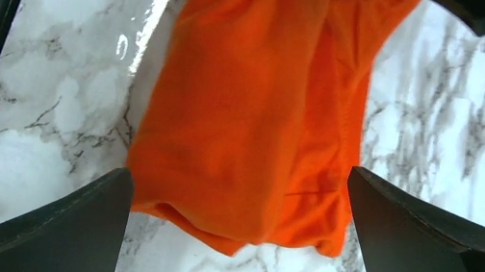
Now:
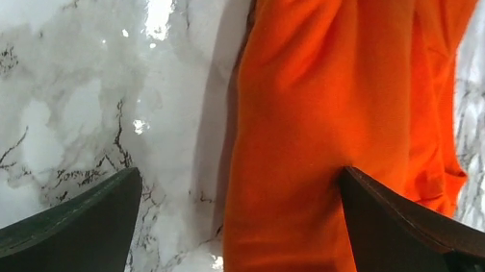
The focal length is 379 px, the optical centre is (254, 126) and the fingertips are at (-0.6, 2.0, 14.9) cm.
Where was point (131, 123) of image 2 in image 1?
[136, 103]
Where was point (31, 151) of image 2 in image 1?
[61, 115]
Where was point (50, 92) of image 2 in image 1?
[80, 73]
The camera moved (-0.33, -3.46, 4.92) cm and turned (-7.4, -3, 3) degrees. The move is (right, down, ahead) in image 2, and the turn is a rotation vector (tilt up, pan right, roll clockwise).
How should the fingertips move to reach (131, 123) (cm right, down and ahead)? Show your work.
In image 1: (136, 103)
Lens distortion: small
Corrected for the turn = (136, 103) rotated by (7.4, 3, -3) degrees = (154, 60)
Shift in y = 60 - 123 = -63 px
Pixels from centre = 60 - 126 = -66 px
Depth = (focal length * move down - pixels from centre * move ahead) / shift = (379 * (-3.46) - (-66) * 4.92) / (-63) = (-1311.34 - (-324.72)) / (-63) = -986.62 / (-63) = 15.7 cm
Right of the camera = (x - centre x) * depth / focal length = (131 - 254) * 15.7 / 379 = -5.1 cm
Down from the camera = (y - centre y) * depth / focal length = (123 - 126) * 15.7 / 379 = -0.1 cm
From the fingertips = (right, down, depth) - fingertips = (-5.1, -0.1, 15.7) - (-0.6, 2.0, 14.9) = (-4.5, -2.1, 0.8) cm
Between the fingers? no
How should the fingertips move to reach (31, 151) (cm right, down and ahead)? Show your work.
In image 1: (61, 115)
Lens distortion: small
Corrected for the turn = (61, 115) rotated by (7.4, 3, -3) degrees = (82, 76)
Shift in y = 76 - 151 = -75 px
Pixels from centre = 76 - 126 = -50 px
Depth = (focal length * move down - pixels from centre * move ahead) / shift = (379 * (-3.46) - (-50) * 4.92) / (-75) = (-1311.34 - (-246)) / (-75) = -1065.34 / (-75) = 14.2 cm
Right of the camera = (x - centre x) * depth / focal length = (31 - 254) * 14.2 / 379 = -8.4 cm
Down from the camera = (y - centre y) * depth / focal length = (151 - 126) * 14.2 / 379 = 0.9 cm
From the fingertips = (right, down, depth) - fingertips = (-8.4, 0.9, 14.2) - (-0.6, 2.0, 14.9) = (-7.8, -1.1, -0.7) cm
Between the fingers? no
